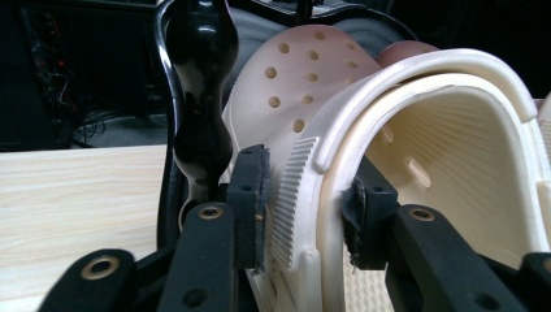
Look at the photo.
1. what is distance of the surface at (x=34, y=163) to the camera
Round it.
Approximately 37 cm
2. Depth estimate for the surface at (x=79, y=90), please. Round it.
Approximately 160 cm
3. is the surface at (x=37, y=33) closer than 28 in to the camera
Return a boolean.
False
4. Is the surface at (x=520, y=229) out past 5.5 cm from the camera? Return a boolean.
True
